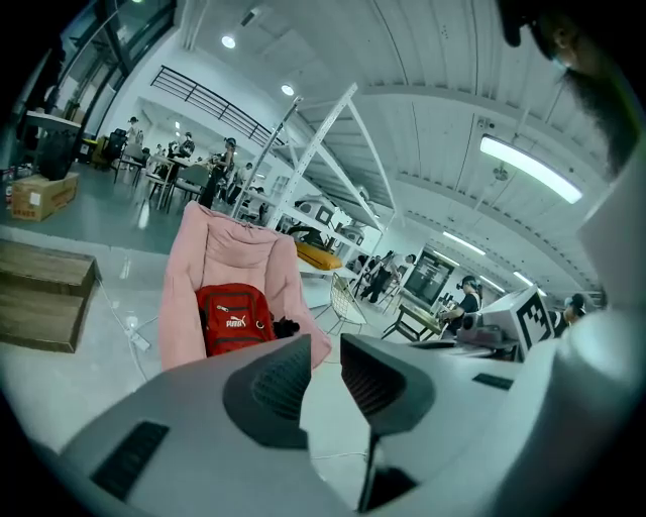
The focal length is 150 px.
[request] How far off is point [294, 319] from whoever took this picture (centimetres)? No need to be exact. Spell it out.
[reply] sixty-seven centimetres
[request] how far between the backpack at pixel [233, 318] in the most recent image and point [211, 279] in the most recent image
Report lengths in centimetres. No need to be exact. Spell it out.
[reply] twenty-three centimetres
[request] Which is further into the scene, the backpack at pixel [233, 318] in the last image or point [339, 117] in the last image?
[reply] point [339, 117] in the last image
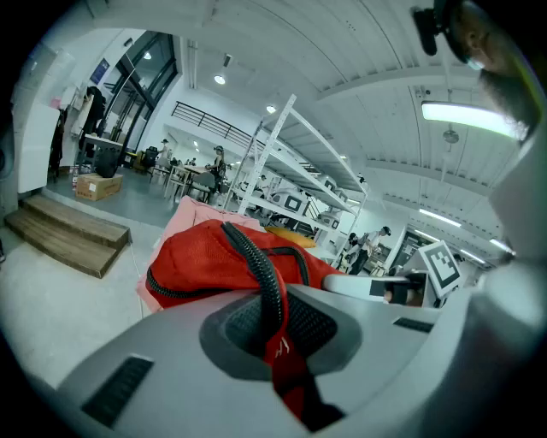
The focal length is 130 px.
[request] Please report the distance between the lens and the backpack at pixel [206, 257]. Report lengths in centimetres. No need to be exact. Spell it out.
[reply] eleven centimetres
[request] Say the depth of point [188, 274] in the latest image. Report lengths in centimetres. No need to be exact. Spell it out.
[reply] ten centimetres
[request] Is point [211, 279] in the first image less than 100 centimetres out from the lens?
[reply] yes
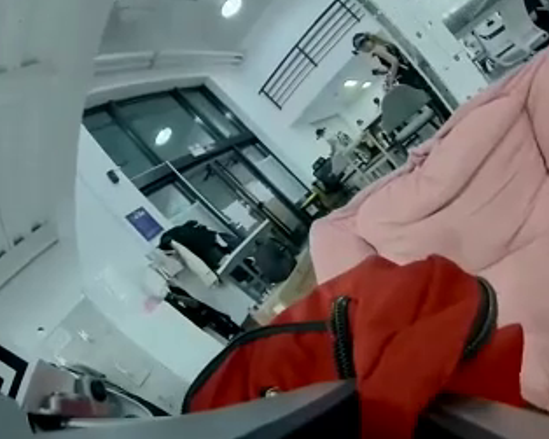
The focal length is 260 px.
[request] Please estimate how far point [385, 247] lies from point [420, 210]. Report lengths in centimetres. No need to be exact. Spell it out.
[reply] eleven centimetres
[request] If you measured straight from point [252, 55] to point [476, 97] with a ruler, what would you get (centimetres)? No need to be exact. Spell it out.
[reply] seven hundred six centimetres
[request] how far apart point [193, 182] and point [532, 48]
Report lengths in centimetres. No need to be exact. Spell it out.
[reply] four hundred eighty-two centimetres
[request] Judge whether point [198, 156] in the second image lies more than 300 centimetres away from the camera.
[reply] yes
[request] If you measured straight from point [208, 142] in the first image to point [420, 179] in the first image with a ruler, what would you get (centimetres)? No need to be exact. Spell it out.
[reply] six hundred twenty-two centimetres
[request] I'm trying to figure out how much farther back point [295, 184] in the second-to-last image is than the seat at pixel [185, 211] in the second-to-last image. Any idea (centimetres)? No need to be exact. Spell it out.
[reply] one hundred six centimetres
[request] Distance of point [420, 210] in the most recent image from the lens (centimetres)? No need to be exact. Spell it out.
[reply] thirty-seven centimetres
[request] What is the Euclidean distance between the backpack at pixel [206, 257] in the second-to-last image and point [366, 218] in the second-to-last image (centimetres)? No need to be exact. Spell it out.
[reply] five hundred fifty-two centimetres
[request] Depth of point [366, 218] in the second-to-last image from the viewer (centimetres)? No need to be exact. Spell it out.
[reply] four hundred thirty-two centimetres
